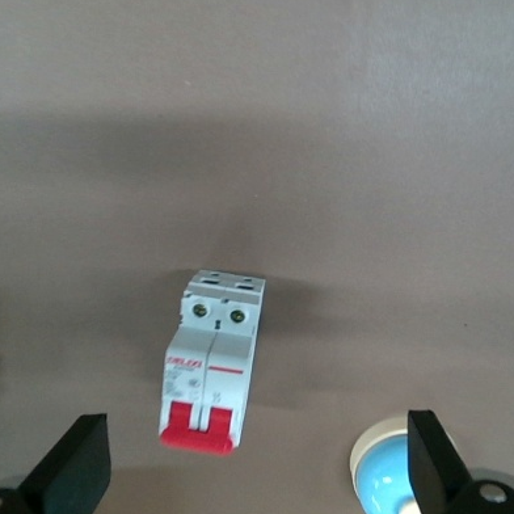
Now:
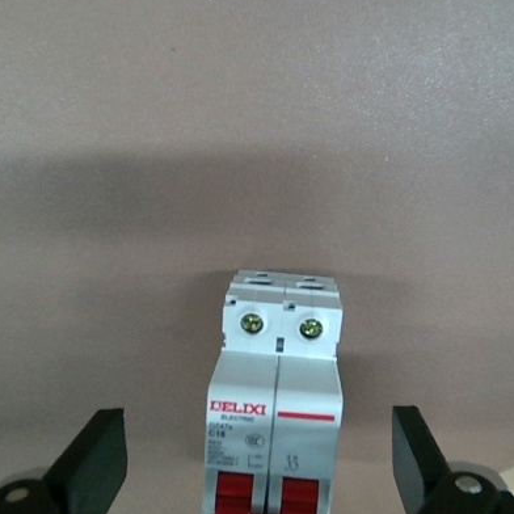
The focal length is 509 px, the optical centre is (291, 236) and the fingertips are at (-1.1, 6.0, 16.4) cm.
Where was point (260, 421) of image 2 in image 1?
[197, 371]
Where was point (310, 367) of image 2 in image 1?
[234, 340]
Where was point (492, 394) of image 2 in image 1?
[374, 367]
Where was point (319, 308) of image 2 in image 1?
[244, 303]
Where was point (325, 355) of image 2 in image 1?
[245, 333]
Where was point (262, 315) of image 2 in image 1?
[207, 305]
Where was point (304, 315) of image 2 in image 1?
[234, 307]
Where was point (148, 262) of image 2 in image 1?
[136, 260]
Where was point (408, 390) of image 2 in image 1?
[315, 360]
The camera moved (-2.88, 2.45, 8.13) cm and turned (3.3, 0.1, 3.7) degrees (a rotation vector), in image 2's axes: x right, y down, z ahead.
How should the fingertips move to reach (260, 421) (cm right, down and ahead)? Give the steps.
Same point in image 1: (197, 371)
Lens distortion: small
With the camera's turn undone = (197, 371) rotated by (-3.3, -0.1, -3.7) degrees = (204, 409)
Disparity in x = 204 - 260 = -56 px
Pixels from centre = 204 - 291 = -87 px
Depth = (focal length * move right - pixels from centre * move ahead) / disparity = (509 * (-2.88) - (-87) * 8.13) / (-56) = (-1465.92 - (-707.31)) / (-56) = -758.61 / (-56) = 13.5 cm
Right of the camera = (x - centre x) * depth / focal length = (260 - 291) * 13.5 / 509 = -0.8 cm
Down from the camera = (y - centre y) * depth / focal length = (421 - 236) * 13.5 / 509 = 4.9 cm
From the fingertips = (right, down, depth) - fingertips = (-0.8, 4.9, 13.5) - (-1.1, 6.0, 16.4) = (0.3, -1.1, -2.9) cm
If I closed now, would that point be between the fingertips? maybe
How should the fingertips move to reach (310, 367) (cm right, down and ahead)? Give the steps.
Same point in image 1: (234, 340)
Lens distortion: small
With the camera's turn undone = (234, 340) rotated by (-3.3, -0.1, -3.7) degrees = (240, 375)
Disparity in x = 240 - 310 = -70 px
Pixels from centre = 240 - 291 = -51 px
Depth = (focal length * move right - pixels from centre * move ahead) / disparity = (509 * (-2.88) - (-51) * 8.13) / (-70) = (-1465.92 - (-414.63)) / (-70) = -1051.29 / (-70) = 15.0 cm
Right of the camera = (x - centre x) * depth / focal length = (310 - 291) * 15.0 / 509 = 0.6 cm
Down from the camera = (y - centre y) * depth / focal length = (367 - 236) * 15.0 / 509 = 3.9 cm
From the fingertips = (right, down, depth) - fingertips = (0.6, 3.9, 15.0) - (-1.1, 6.0, 16.4) = (1.7, -2.1, -1.4) cm
If I closed now, would that point be between the fingertips? no
